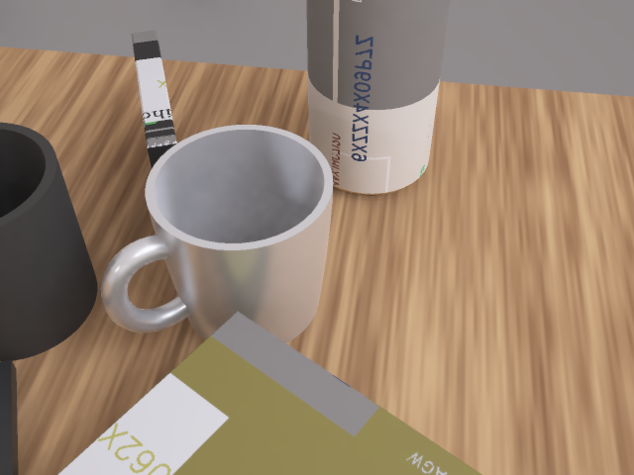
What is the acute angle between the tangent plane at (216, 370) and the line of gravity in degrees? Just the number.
90
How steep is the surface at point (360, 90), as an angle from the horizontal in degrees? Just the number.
90
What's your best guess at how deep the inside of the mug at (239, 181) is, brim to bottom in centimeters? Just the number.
6
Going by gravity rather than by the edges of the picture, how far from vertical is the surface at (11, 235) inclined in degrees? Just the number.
0
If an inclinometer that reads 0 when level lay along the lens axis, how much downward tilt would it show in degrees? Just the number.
46
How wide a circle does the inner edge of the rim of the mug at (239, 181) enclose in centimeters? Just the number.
7
